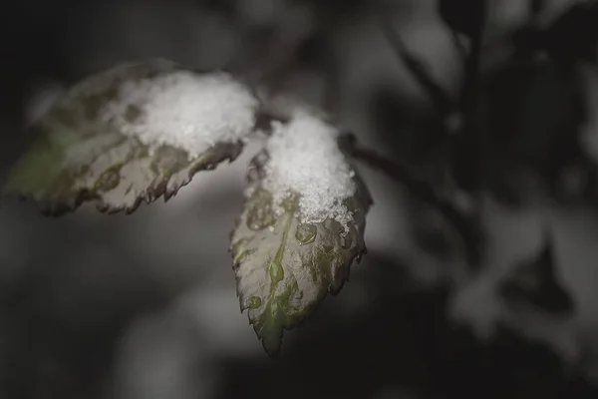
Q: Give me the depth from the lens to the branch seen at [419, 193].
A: 0.131 meters
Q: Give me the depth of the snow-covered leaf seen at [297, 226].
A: 0.105 meters
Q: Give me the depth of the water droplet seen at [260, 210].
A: 0.108 meters
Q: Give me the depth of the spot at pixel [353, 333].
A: 0.162 meters
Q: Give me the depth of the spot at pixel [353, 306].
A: 0.166 meters
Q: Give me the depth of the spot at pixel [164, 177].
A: 0.109 meters
